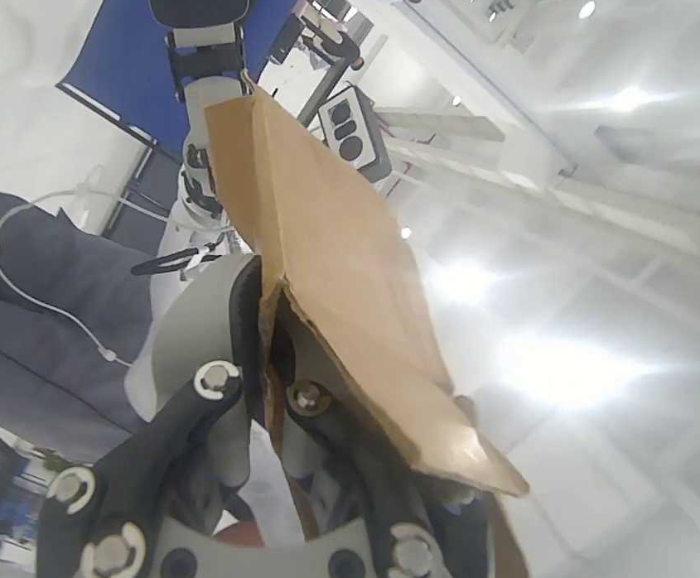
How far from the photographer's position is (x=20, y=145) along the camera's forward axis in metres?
1.578

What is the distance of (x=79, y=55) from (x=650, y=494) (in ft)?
18.200

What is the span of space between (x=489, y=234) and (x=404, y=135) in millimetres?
2624

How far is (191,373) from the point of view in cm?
9.9

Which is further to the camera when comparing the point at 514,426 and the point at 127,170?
the point at 514,426

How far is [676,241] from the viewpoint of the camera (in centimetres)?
493.3

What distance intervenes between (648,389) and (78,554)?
18.760 feet

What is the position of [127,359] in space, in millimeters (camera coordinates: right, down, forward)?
(-413, 134, 680)

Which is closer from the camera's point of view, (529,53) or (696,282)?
(696,282)

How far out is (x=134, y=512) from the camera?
0.194 ft

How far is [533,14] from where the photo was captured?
580.7 cm

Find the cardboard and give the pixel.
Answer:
[332, 248]

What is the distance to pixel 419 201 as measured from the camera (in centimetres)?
778.7

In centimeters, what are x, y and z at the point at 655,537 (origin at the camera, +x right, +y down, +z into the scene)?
(291.9, 237.4, 409.6)

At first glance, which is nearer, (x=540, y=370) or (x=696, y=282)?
(x=696, y=282)

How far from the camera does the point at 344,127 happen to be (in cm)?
29.9

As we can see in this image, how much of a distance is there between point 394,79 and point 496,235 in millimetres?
3077

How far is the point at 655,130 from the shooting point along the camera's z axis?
513.7 centimetres
